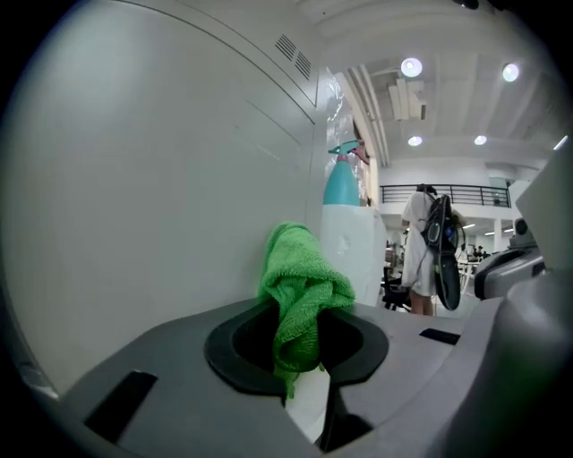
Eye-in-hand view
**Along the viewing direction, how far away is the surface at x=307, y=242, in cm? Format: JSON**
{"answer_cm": 9.5}

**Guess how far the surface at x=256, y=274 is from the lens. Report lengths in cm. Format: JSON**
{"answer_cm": 9.5}

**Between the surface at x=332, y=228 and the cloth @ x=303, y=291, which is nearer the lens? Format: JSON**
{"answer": "cloth @ x=303, y=291"}

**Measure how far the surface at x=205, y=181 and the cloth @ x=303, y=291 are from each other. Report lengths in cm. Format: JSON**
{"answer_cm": 8.3}

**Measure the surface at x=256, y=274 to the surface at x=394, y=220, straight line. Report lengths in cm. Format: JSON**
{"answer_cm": 640.7}

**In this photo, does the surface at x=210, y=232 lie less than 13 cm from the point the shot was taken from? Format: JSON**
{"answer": true}

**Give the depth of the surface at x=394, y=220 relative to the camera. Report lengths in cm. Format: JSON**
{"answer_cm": 478.7}

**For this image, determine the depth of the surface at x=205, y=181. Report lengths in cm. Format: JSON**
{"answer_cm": 6.5}

